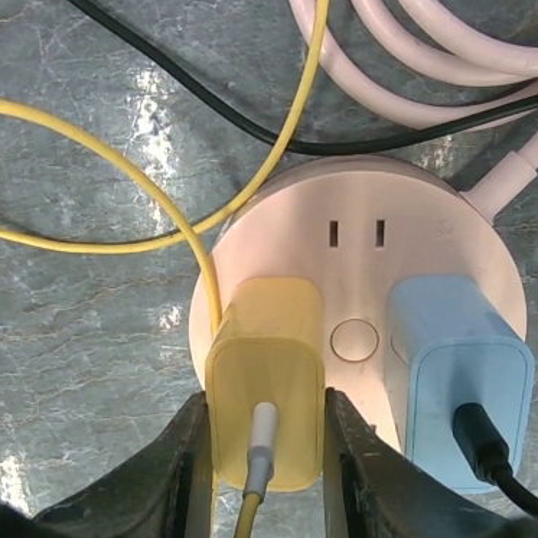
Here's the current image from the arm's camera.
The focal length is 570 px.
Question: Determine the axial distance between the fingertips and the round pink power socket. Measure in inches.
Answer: Roughly 1.4 in.

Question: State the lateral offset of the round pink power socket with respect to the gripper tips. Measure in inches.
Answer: Right by 0.9 in.

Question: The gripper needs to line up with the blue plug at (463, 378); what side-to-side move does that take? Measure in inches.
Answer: Right by 1.7 in.

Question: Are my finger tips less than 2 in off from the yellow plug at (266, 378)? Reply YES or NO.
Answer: YES.

